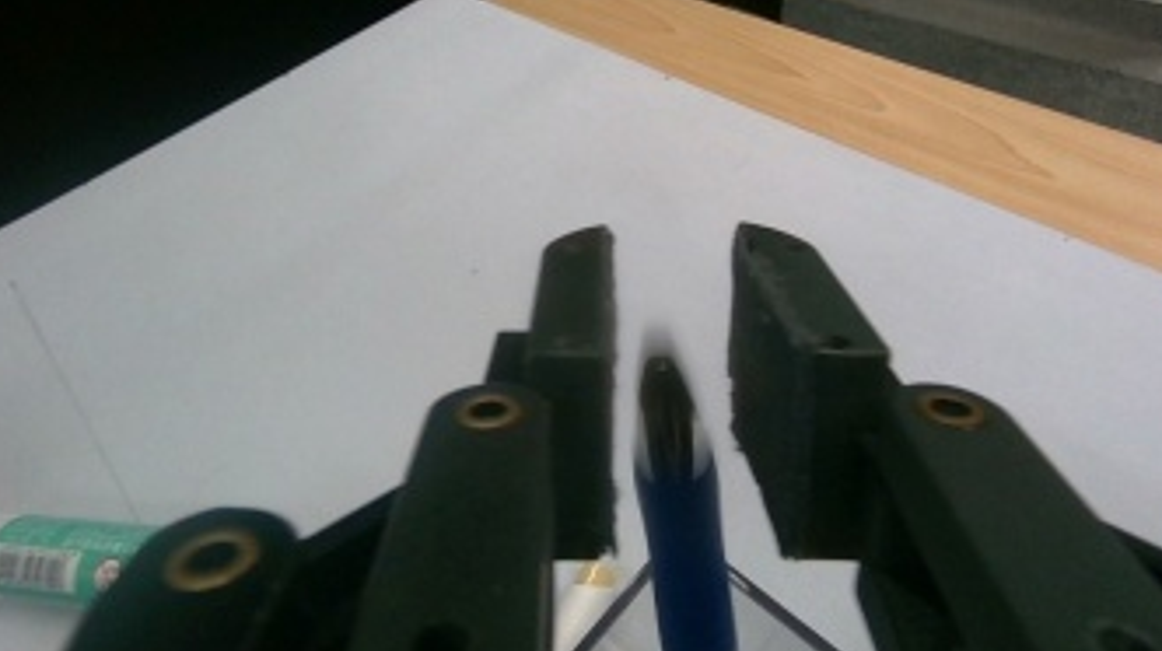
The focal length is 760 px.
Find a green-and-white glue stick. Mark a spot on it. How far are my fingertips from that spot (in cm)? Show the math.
Where the fingertips would meet: at (664, 291), depth ≈ 11.2 cm
Green-and-white glue stick: at (19, 554), depth ≈ 22.4 cm
Ahead = object depth - fingertip depth = 22.4 - 11.2 = 11.2 cm
Right of the fingertips ≈ -18.2 cm
Down from the fingertips ≈ 8.5 cm
Distance = √(ahead² + right² + down²) = √(11.2² + (-18.2)² + 8.5²) = 23.0 cm
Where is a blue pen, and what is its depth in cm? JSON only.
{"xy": [673, 474], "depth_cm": 8.6}
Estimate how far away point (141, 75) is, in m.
0.621
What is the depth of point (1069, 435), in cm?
22.9
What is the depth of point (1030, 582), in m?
0.050
